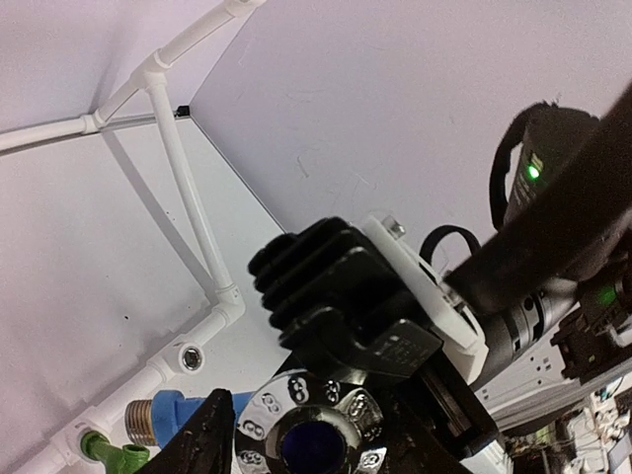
Lateral offset direction of the green plastic faucet relative to the TCP: left or right? -> left
What forward distance along the approach axis separates the fingertips from the green plastic faucet? -> 26 mm
